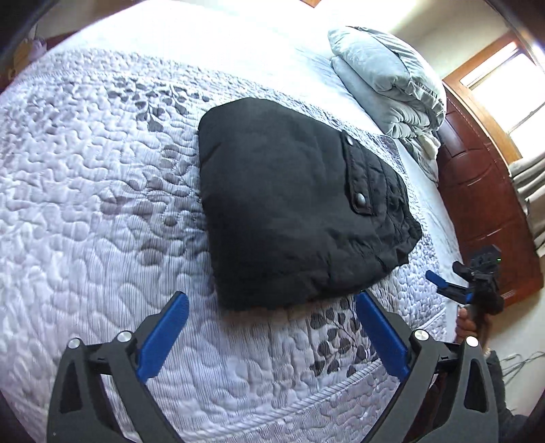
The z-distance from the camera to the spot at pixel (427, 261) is 458 mm.
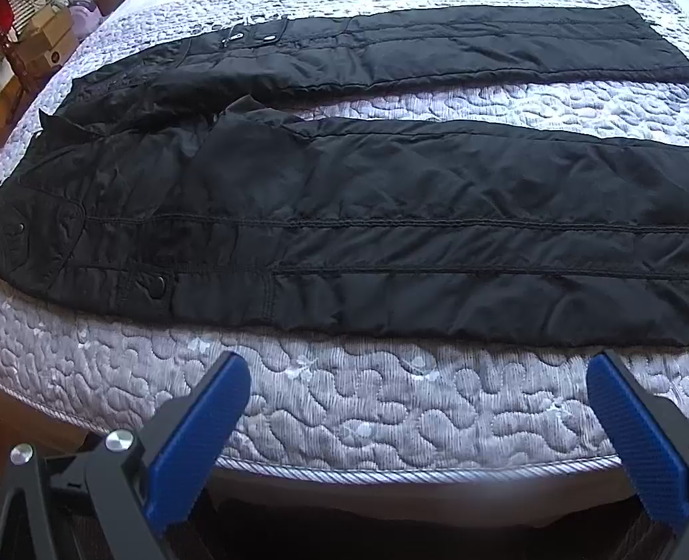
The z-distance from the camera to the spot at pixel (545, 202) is 298 mm.
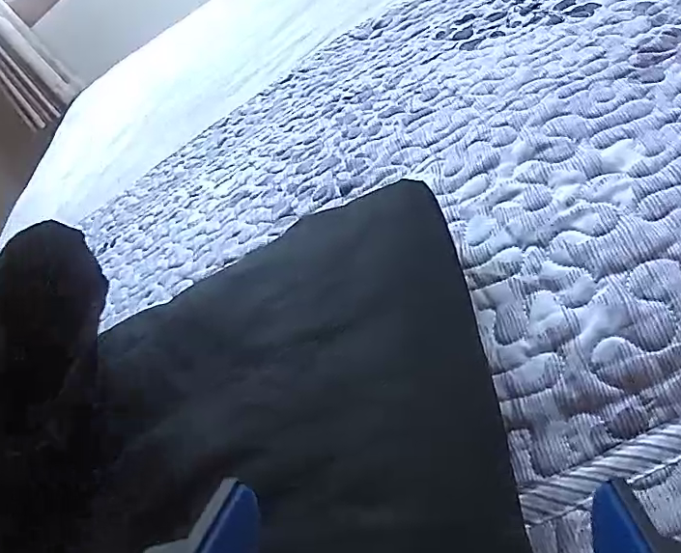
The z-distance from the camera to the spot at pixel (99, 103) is 1371 mm.
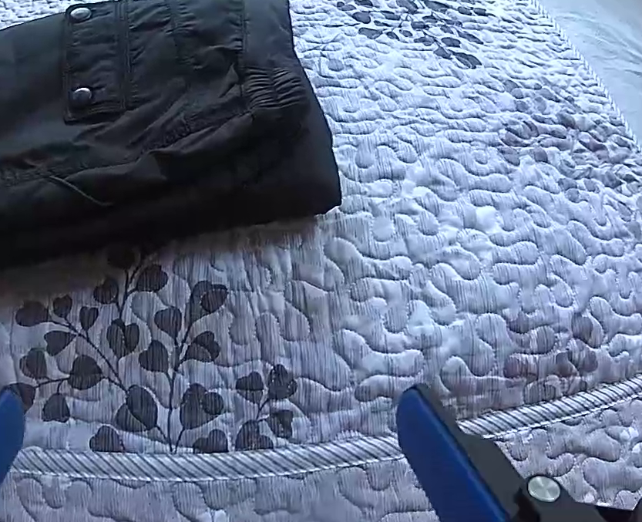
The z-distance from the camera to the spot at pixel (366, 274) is 316 mm.
